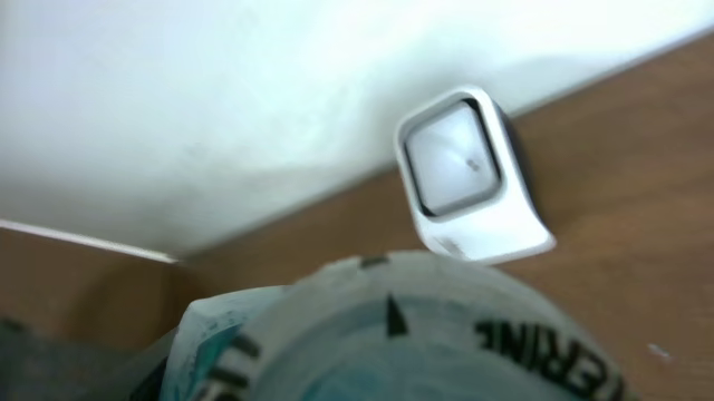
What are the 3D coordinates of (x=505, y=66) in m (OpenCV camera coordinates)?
(0.127, -0.112, 0.300)

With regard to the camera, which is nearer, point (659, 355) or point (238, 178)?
point (659, 355)

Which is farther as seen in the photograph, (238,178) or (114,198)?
(114,198)

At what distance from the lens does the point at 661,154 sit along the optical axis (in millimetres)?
249

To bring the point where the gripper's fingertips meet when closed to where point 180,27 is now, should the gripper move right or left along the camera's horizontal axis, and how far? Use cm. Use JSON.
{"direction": "left", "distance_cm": 13.4}

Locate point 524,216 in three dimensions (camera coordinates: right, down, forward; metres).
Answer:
(0.118, 0.012, 0.250)

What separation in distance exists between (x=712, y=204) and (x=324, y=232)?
1.244 feet

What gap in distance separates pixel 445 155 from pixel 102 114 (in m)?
0.354

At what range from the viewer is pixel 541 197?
0.298m

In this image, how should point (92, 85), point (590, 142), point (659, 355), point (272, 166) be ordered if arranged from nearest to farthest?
point (659, 355) → point (590, 142) → point (92, 85) → point (272, 166)

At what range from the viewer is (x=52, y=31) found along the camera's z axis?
0.285 m

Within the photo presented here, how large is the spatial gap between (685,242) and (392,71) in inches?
9.40

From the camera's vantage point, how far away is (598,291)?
9.82 inches

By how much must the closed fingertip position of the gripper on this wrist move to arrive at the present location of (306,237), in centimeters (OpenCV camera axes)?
(-6.8, 1.9, 42.3)

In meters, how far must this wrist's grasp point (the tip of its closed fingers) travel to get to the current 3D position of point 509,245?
0.223

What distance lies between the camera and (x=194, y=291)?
73.1 centimetres

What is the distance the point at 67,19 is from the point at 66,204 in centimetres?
43.3

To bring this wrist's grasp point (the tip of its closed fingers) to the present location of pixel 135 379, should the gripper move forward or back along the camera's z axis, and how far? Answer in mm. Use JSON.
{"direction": "back", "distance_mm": 35}

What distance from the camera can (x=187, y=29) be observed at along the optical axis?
279mm

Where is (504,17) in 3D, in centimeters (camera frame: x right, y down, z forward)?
(10.9, -13.2, 25.9)

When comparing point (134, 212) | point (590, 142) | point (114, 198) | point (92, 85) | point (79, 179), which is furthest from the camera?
point (134, 212)

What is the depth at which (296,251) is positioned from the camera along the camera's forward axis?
1.721 feet

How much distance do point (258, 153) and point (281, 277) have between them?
0.193 meters

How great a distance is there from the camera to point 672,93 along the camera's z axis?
0.257m

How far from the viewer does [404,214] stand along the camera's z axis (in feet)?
1.315

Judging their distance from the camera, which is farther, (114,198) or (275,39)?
(114,198)

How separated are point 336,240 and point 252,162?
0.146 meters
